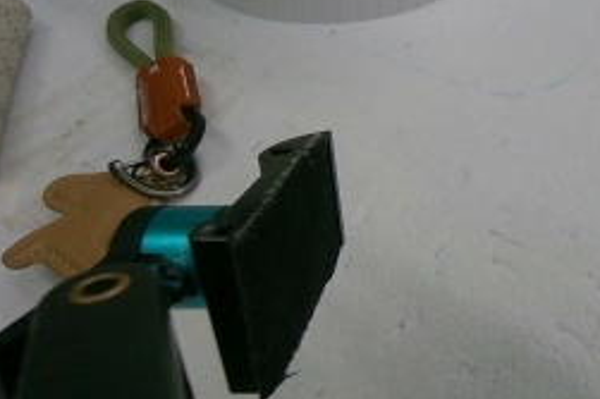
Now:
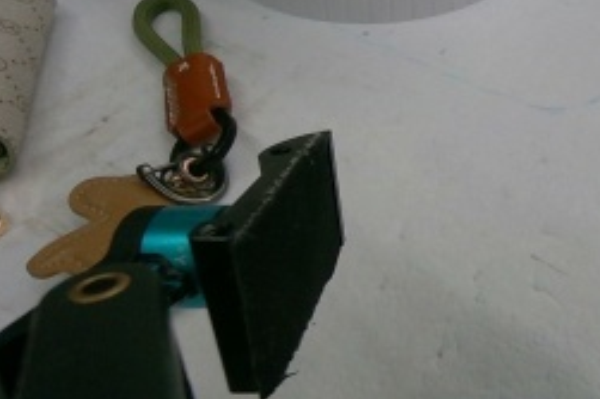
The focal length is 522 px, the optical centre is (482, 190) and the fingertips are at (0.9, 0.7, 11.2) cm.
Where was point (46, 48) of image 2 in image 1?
[22, 59]
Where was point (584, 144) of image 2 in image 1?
[543, 126]
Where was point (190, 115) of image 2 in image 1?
[161, 115]
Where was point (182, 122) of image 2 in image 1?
[153, 121]
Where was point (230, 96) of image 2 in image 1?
[200, 95]
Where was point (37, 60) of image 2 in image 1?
[12, 70]
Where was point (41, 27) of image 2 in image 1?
[17, 39]
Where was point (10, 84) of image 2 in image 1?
out of view
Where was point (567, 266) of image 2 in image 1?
[525, 239]
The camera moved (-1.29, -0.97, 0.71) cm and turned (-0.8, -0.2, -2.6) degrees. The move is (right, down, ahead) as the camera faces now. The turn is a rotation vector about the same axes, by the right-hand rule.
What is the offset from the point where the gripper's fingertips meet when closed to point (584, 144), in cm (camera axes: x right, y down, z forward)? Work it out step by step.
Match in image 1: (543, 126)
Lens distortion: small
With the camera's turn undone = (543, 126) rotated by (0.8, 0.2, 2.6) degrees = (548, 121)
Disparity in x = 548 − 584 = -36 px
Pixels from centre = 548 − 482 = 66 px
Depth = (focal length × move right − pixels from centre × move ahead) ÷ disparity = (522 × (-1.29) − 66 × 0.71) ÷ (-36) = (-673.38 − 46.86) ÷ (-36) = -720.24 ÷ (-36) = 20.0 cm
Right of the camera = (x − centre x) × depth ÷ focal length = (584 − 482) × 20.0 ÷ 522 = 3.9 cm
Down from the camera = (y − centre y) × depth ÷ focal length = (144 − 190) × 20.0 ÷ 522 = -1.8 cm
Offset = (right, down, depth) − fingertips = (3.9, -1.8, 20.0) − (0.9, 0.7, 11.2) = (3.0, -2.5, 8.8) cm
If I closed now, would that point be between the fingertips? no
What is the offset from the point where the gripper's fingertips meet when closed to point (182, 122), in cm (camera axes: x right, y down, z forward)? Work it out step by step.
Match in image 1: (153, 121)
Lens distortion: small
With the camera's turn undone = (153, 121) rotated by (0.8, 0.2, 2.6) degrees = (158, 99)
Disparity in x = 158 − 182 = -24 px
Pixels from centre = 158 − 482 = -324 px
Depth = (focal length × move right − pixels from centre × move ahead) ÷ disparity = (522 × (-1.29) − (-324) × 0.71) ÷ (-24) = (-673.38 − (-230.04)) ÷ (-24) = -443.34 ÷ (-24) = 18.5 cm
Right of the camera = (x − centre x) × depth ÷ focal length = (182 − 482) × 18.5 ÷ 522 = -10.6 cm
Down from the camera = (y − centre y) × depth ÷ focal length = (122 − 190) × 18.5 ÷ 522 = -2.4 cm
Offset = (right, down, depth) − fingertips = (-10.6, -2.4, 18.5) − (0.9, 0.7, 11.2) = (-11.5, -3.1, 7.3) cm
If I closed now, would that point be between the fingertips? no
